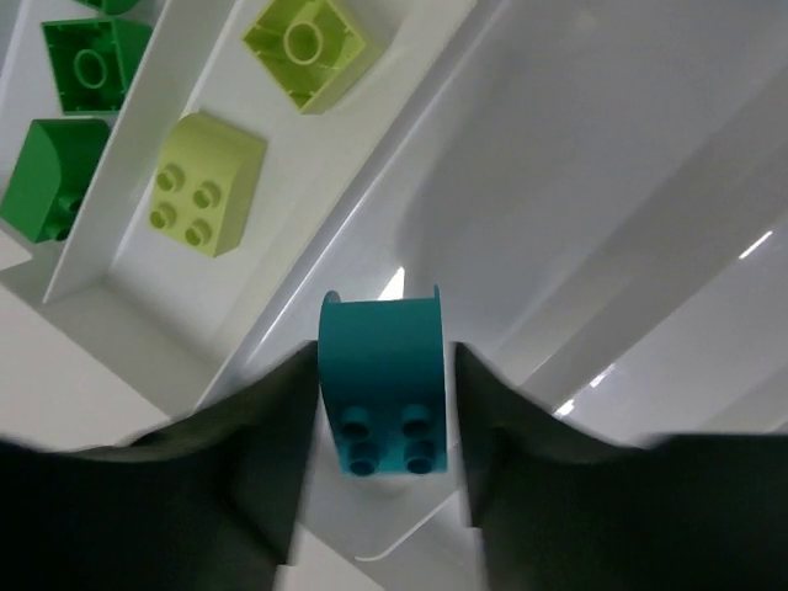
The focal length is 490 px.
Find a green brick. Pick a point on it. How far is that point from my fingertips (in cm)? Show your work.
Where the fingertips would meet: at (385, 354), depth ≈ 14.9 cm
Green brick: at (62, 150), depth ≈ 18.1 cm
Forward = object depth - fingertip depth = 18.1 - 14.9 = 3.2 cm
Right of the fingertips ≈ -12.4 cm
Down from the fingertips ≈ -7.3 cm
Total distance = √(forward² + right² + down²) = √(3.2² + (-12.4)² + (-7.3)²) = 14.7 cm
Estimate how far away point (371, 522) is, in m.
0.217
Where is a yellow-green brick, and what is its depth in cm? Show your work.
Position in the image: (209, 159)
Edge pixels: (187, 246), (222, 121)
Size in the image = √((222 - 187)² + (246 - 121)²) = 130 px
True size ≈ 5.1 cm
Distance = focal length × true size / size in the image = 490 × 5.1 / 130 = 19.2 cm
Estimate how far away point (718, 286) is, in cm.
17.3
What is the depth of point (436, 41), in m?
0.165
